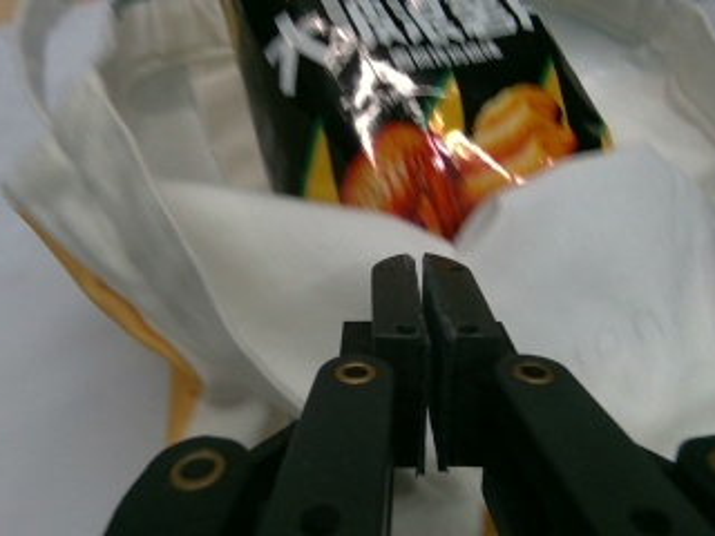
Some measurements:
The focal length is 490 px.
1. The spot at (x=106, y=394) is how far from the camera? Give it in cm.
18.8 cm
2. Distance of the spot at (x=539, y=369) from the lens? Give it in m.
0.070 m
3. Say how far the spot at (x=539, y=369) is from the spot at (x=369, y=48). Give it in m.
0.117 m
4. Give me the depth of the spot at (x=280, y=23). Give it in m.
0.156 m
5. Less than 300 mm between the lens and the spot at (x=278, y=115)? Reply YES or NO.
YES
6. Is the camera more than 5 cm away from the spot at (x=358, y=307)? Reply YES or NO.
YES
